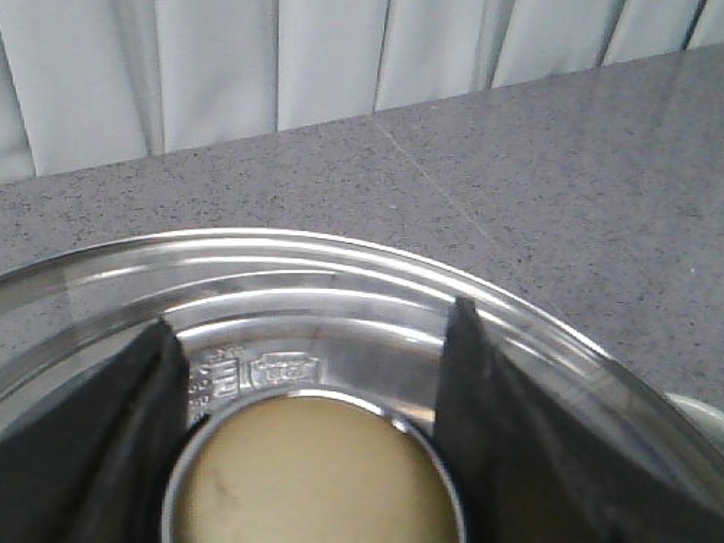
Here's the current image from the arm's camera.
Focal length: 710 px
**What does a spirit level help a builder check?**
It shows whether a surface is perfectly horizontal or vertical.

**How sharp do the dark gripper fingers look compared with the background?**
Blurry and out of focus

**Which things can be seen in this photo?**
Two dark gripper fingers, a round tan object with a shiny rim, a large round shiny metal item, a speckled grey surface and a pale ribbed or panelled backdrop are in view.

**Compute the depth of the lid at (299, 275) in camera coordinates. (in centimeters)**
20.6 cm.

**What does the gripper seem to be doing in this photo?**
It seems to be gripping or reaching for a round object on or just above a shiny metal surface.

